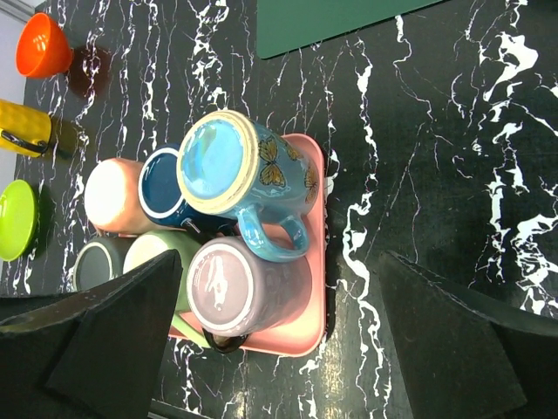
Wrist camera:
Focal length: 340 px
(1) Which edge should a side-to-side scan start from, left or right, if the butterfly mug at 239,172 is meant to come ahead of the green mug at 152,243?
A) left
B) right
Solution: B
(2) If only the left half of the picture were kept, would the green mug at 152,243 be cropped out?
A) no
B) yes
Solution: A
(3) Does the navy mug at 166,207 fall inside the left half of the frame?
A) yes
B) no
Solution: A
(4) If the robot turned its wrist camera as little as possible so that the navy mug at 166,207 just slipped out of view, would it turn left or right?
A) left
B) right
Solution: B
